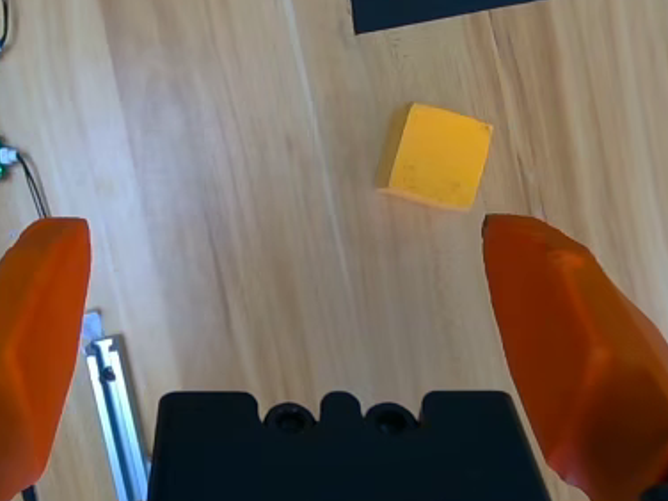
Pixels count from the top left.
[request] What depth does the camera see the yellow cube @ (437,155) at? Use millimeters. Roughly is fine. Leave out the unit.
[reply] 311
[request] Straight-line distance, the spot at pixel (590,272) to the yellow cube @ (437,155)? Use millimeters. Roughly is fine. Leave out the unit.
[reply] 194
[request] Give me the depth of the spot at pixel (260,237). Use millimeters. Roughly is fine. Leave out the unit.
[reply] 342
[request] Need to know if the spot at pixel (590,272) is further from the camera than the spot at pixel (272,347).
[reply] No
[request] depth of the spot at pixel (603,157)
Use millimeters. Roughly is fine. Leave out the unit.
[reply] 362
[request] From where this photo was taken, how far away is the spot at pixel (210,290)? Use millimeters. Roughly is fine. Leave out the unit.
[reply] 341
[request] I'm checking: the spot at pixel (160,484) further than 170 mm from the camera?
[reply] No
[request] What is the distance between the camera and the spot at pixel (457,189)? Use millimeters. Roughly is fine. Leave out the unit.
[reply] 314
